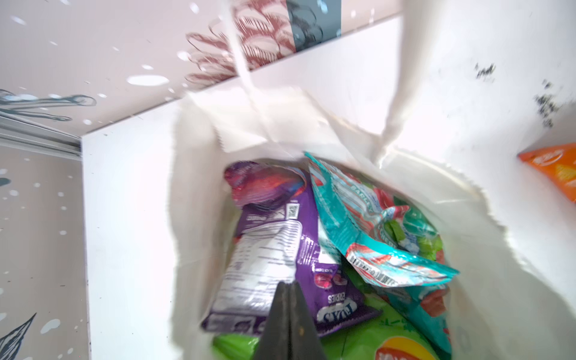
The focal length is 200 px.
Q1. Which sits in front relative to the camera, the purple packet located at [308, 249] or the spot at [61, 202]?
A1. the purple packet located at [308, 249]

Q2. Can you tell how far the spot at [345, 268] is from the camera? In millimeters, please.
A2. 177 millimeters

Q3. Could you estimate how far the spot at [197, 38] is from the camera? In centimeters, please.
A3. 33.0 centimeters

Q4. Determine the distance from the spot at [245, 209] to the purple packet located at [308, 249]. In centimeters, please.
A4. 6.0 centimeters

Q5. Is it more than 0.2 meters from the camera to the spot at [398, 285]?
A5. no

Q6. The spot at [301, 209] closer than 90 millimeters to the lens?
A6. no

